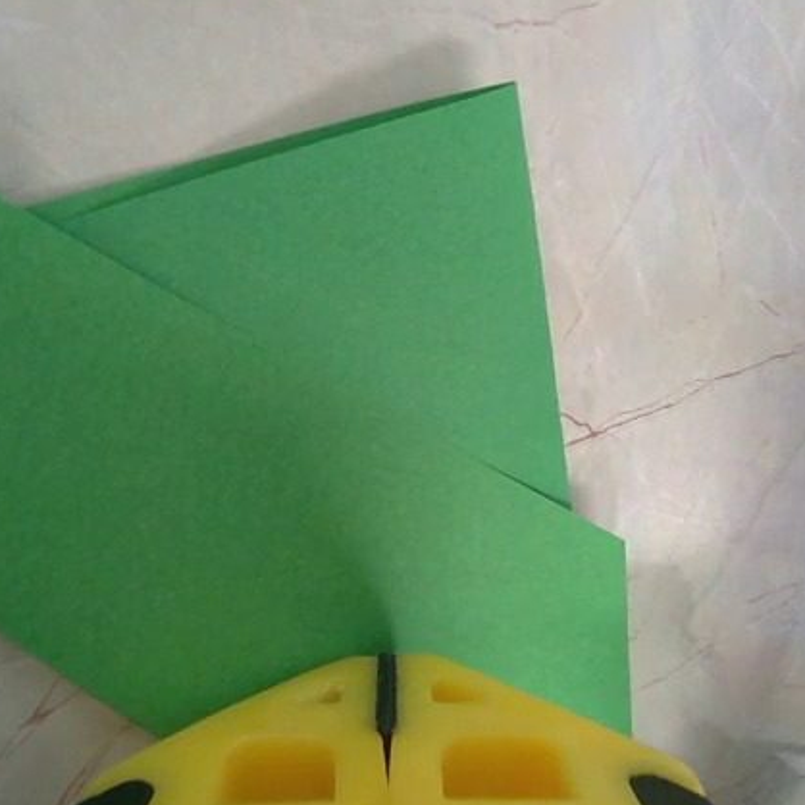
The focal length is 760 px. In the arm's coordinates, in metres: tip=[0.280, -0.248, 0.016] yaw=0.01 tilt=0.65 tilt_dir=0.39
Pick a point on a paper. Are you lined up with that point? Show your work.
Paper: pixel (259, 430)
Going straight down, the gripper lands at: (381, 692)
Offset right in the picture ≈ -0.016 m
Offset up in the picture ≈ 0.036 m
Picture right, in the arm's axes = (cos(yaw), sin(yaw)) = (cos(0.01), sin(0.01)) = (1.000, 0.010)
Picture up, in the arm's axes = (-sin(yaw), cos(yaw)) = (-0.010, 1.000)
Move = offset right · picture right + offset up · picture up = -0.016 · (1.000, 0.010) + 0.036 · (-0.010, 1.000) = (-0.016, 0.036) m
New position = tip + move = (0.280, -0.248) + (-0.016, 0.036) = (0.264, -0.212) m
Distance to move = √((-0.016)² + 0.036²) = 0.039 m
Lined up (within 0.02 m)? 0.039 ≥ 0.02, so no
